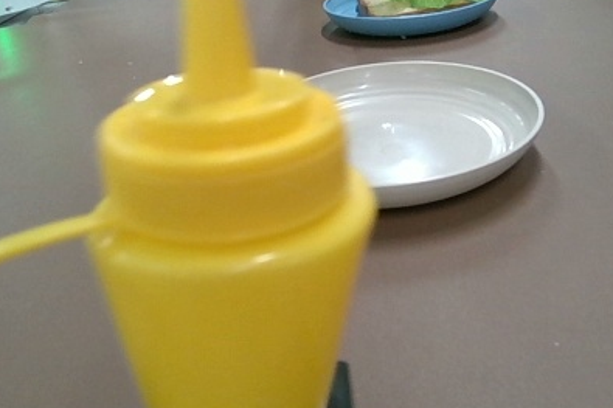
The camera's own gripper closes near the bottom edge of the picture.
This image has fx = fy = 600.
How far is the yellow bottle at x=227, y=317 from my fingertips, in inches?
about 3.9 in
